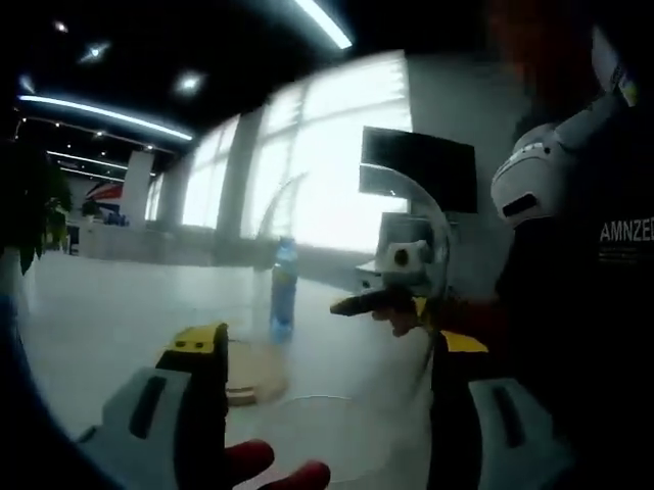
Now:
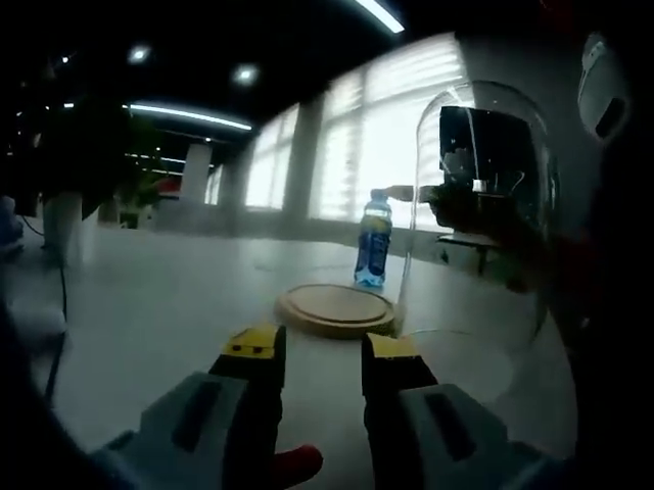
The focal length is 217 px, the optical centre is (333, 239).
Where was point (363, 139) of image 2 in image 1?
[297, 158]
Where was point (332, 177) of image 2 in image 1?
[264, 195]
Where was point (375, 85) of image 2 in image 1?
[315, 101]
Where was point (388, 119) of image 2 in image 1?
[323, 138]
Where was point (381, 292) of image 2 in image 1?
[290, 341]
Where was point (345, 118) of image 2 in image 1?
[282, 135]
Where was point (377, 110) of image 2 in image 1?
[314, 128]
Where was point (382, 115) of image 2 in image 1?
[318, 134]
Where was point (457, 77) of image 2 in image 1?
[399, 96]
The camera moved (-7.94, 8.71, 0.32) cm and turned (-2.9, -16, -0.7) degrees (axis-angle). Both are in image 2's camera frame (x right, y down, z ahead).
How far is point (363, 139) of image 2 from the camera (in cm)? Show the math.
Same point in image 1: (297, 158)
Lens distortion: too large to triangulate
Estimated depth ≈ 187.1 cm
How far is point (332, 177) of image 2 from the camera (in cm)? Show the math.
Same point in image 1: (264, 195)
Lens distortion: small
With the camera's turn undone = (264, 195) rotated by (2.9, 16, 0.7) degrees = (327, 185)
Parallax in y = 185 - 177 = 8 px, too small to triangulate
Estimated depth ≈ 217.5 cm
